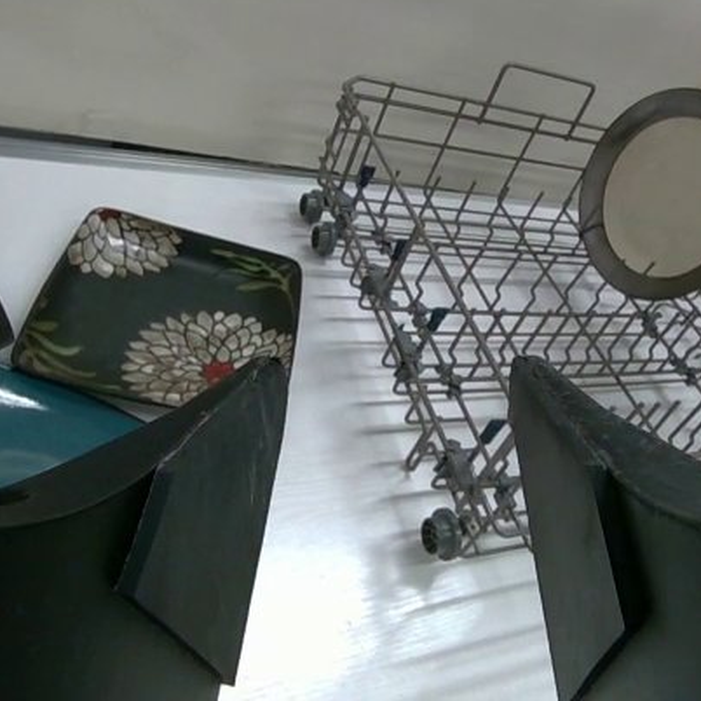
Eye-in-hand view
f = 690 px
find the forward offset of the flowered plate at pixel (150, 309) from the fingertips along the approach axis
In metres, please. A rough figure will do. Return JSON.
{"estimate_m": 0.25}

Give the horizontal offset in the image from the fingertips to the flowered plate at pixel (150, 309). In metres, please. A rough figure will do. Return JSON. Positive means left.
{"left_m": 0.21}

